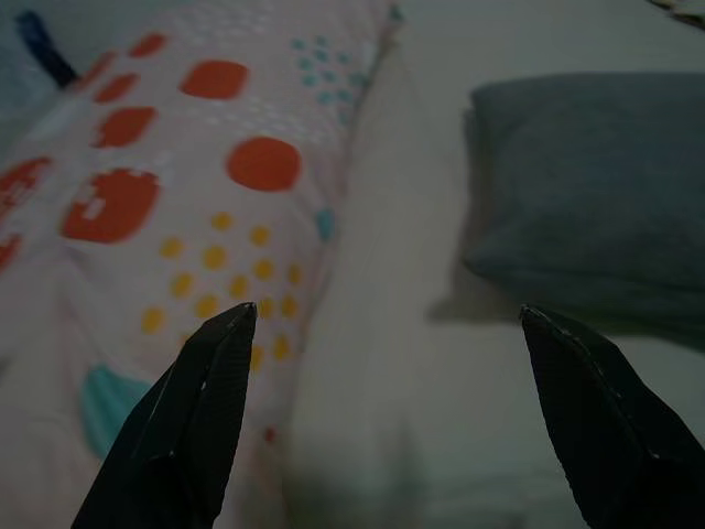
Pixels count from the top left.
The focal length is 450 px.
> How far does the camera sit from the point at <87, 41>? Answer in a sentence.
Its depth is about 859 mm.
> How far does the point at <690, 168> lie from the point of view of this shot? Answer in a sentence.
I'd say 260 mm.
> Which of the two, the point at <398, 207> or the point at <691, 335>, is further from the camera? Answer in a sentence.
The point at <398, 207> is further.
